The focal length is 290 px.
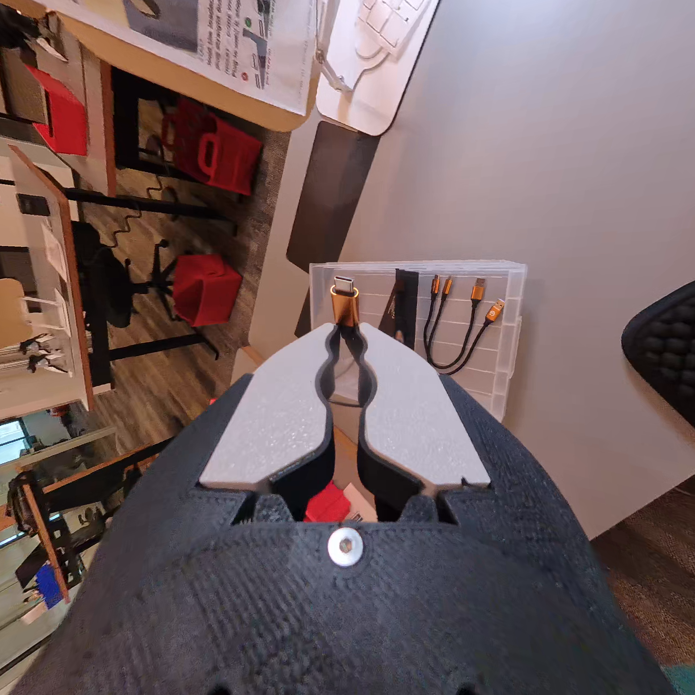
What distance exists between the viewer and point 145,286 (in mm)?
2228

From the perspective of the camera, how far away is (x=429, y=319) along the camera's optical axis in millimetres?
467

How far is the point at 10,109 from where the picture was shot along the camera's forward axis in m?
3.770

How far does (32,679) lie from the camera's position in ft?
0.130

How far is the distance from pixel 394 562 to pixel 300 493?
0.030 m

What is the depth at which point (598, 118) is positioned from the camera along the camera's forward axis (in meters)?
0.311

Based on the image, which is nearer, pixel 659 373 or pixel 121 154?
pixel 659 373

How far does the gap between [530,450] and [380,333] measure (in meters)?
0.425

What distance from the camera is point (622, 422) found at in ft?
1.163

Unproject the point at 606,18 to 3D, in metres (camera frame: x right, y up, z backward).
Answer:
(0.259, 0.330, -0.292)

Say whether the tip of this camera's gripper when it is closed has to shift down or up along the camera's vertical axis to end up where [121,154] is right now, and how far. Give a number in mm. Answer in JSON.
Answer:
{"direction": "up", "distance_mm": 839}

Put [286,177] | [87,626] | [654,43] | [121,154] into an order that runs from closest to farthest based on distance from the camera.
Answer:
[87,626]
[654,43]
[286,177]
[121,154]

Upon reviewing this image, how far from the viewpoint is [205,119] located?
143.7cm

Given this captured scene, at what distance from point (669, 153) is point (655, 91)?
61 millimetres

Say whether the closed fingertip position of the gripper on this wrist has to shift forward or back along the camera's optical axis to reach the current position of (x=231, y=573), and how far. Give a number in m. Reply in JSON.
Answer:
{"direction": "back", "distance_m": 0.098}

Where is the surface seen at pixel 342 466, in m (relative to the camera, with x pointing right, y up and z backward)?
(-0.012, -0.260, -0.640)

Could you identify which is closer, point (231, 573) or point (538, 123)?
point (231, 573)

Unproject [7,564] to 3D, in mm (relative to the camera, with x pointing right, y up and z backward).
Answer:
(-5325, -3396, -4571)

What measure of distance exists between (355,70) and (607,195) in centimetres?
39.7

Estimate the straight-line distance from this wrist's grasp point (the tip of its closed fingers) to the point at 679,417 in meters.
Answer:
0.419

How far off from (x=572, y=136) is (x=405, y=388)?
0.415 m

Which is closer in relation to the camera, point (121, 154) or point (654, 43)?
point (654, 43)

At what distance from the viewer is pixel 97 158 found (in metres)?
1.214

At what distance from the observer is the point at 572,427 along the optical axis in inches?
15.22

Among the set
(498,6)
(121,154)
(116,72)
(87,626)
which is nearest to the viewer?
(87,626)

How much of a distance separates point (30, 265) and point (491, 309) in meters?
2.886

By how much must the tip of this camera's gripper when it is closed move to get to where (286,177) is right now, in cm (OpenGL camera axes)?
(-12.1, 33.2, -44.1)
